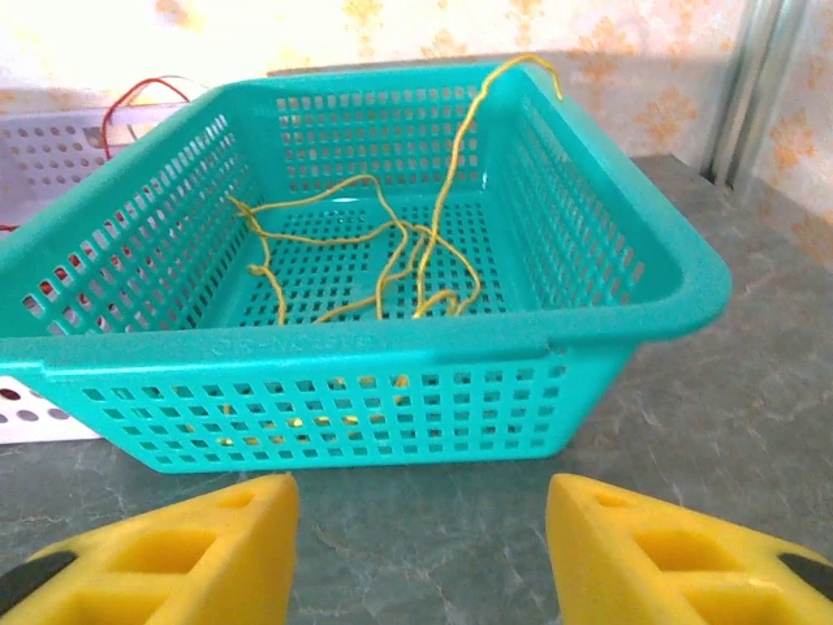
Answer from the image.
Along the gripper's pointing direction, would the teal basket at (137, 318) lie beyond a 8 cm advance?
yes
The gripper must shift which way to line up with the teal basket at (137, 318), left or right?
Easy: left.
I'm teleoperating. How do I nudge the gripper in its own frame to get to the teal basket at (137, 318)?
It's 14.4 cm left, 4.4 cm down and 15.9 cm forward in the gripper's frame.
